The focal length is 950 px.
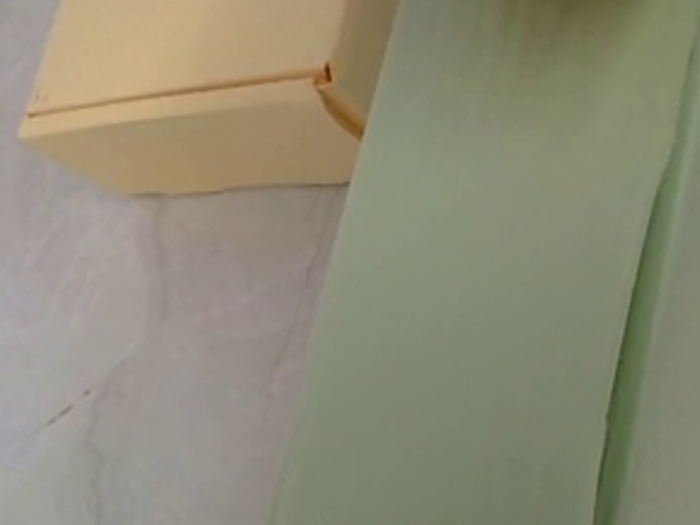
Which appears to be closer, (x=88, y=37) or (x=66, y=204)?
(x=88, y=37)

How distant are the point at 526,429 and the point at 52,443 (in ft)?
0.72

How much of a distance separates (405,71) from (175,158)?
157mm

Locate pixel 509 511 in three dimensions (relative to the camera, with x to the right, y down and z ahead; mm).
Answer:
(15, 23, 86)

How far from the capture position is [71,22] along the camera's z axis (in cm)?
27.3

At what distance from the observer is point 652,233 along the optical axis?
0.09 meters

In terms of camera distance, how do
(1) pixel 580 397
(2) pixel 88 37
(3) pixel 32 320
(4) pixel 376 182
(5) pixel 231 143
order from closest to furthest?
(1) pixel 580 397, (4) pixel 376 182, (5) pixel 231 143, (2) pixel 88 37, (3) pixel 32 320

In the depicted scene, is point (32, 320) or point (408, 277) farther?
point (32, 320)

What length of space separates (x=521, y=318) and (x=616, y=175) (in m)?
0.02

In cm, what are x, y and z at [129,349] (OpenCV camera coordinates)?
(-6.1, 2.5, 27.8)

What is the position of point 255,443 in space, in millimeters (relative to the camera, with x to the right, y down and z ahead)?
(-23, 46, 242)

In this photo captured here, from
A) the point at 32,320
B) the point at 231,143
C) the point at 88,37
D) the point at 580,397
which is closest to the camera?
the point at 580,397

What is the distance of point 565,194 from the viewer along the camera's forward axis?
0.10 metres

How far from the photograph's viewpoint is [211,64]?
235 mm

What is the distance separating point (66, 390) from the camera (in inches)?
11.26

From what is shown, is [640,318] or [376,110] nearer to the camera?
[640,318]

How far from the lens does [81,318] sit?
29.4cm

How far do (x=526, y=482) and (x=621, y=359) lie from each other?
1.5 cm

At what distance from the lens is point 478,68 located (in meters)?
0.11

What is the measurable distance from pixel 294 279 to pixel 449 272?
0.16 m

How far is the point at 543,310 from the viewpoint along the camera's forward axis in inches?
3.63

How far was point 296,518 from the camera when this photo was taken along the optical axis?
98 mm

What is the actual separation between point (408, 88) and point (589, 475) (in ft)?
0.17
